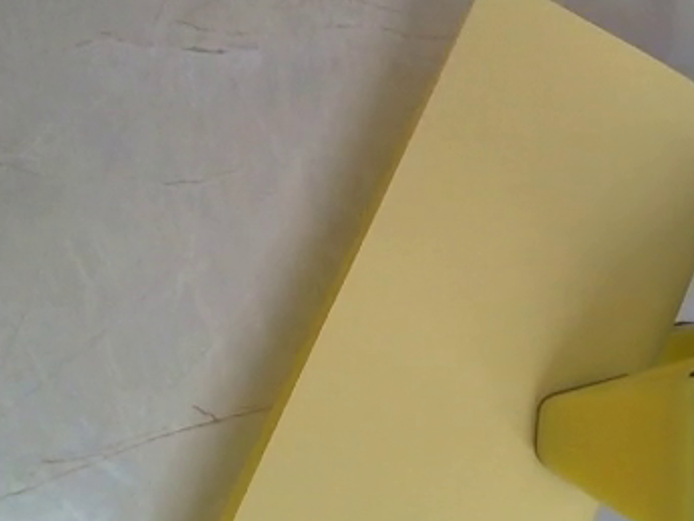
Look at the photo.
[request] The paper at (501, 322): how far in front of the fingers, along the direction the hand points?
1. 144 mm
2. 84 mm
[reply] 2.
[request] Are the gripper and the paper at (501, 322) aligned to within 30 mm?
1. Yes
2. No
[reply] 2.
